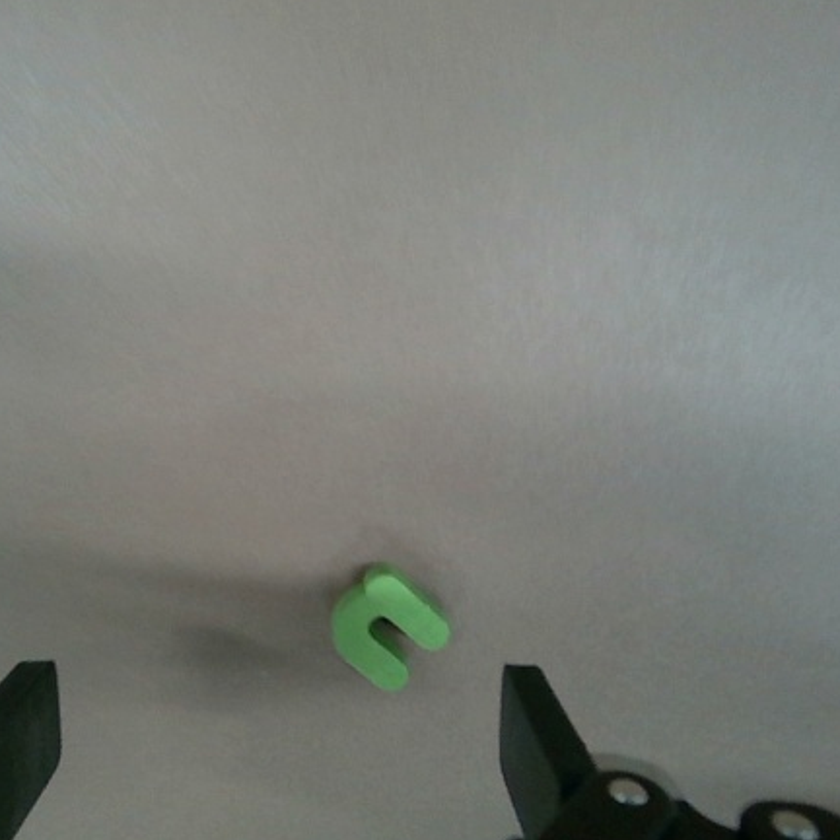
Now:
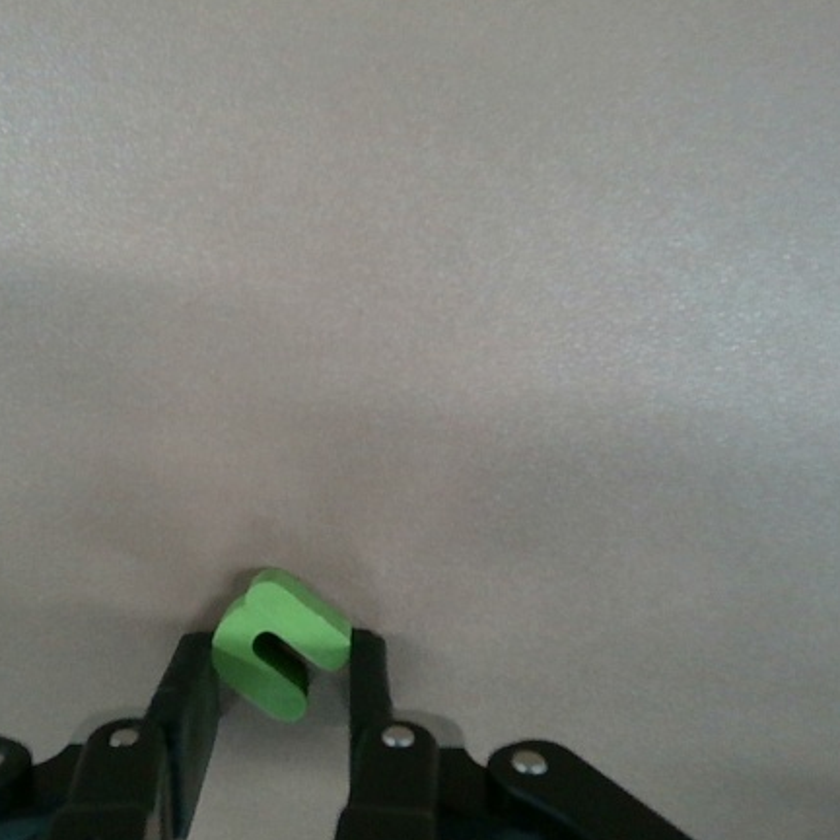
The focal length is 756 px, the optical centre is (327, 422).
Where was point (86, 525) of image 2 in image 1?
[212, 518]
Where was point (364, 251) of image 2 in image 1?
[453, 291]
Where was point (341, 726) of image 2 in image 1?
[420, 687]
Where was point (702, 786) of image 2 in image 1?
[719, 739]
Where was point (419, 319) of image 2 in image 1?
[496, 349]
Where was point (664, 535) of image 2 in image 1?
[693, 530]
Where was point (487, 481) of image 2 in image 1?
[548, 483]
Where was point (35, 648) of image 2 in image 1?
[165, 621]
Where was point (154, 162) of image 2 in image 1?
[279, 214]
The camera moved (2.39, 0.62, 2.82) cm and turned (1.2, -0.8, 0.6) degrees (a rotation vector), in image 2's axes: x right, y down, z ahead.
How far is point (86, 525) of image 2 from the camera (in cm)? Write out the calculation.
Same point in image 1: (212, 518)
Lens distortion: small
Corrected for the turn = (212, 518) rotated by (-1.2, 0.8, -0.6) degrees = (224, 535)
Disparity in x = 224 - 86 = 138 px
Pixels from centre = 224 - 327 = -103 px
Depth = (focal length × move right - pixels from centre × move ahead) / disparity = (756 × 2.39 - (-103) × 2.82) / 138 = (1806.84 - (-290.46)) / 138 = 2097.3 / 138 = 15.2 cm
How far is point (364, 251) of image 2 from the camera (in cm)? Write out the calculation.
Same point in image 1: (453, 291)
Lens distortion: small
Corrected for the turn = (453, 291) rotated by (-1.2, 0.8, -0.6) degrees = (462, 306)
Disparity in x = 462 - 364 = 98 px
Pixels from centre = 462 - 327 = 135 px
Depth = (focal length × move right - pixels from centre × move ahead) / disparity = (756 × 2.39 - 135 × 2.82) / 98 = (1806.84 - 380.7) / 98 = 1426.14 / 98 = 14.6 cm
